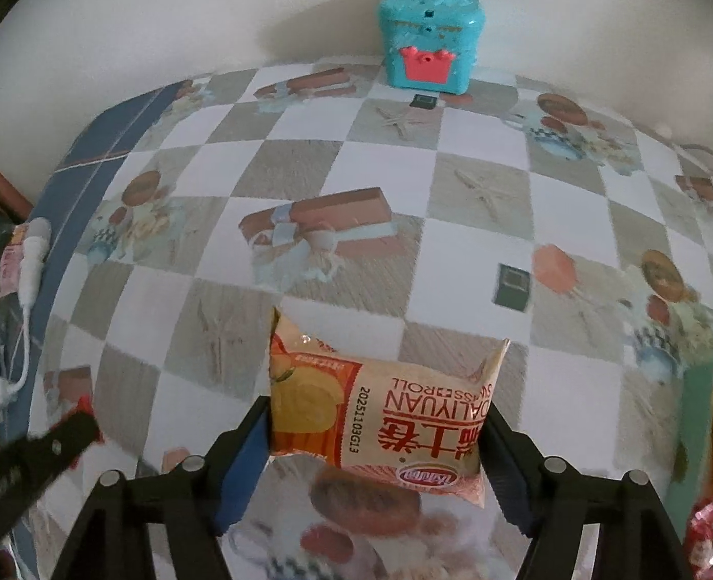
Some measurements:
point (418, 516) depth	118 mm.
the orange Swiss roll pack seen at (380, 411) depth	84 mm.
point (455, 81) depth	215 mm.
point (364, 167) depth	201 mm.
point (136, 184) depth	236 mm.
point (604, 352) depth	135 mm.
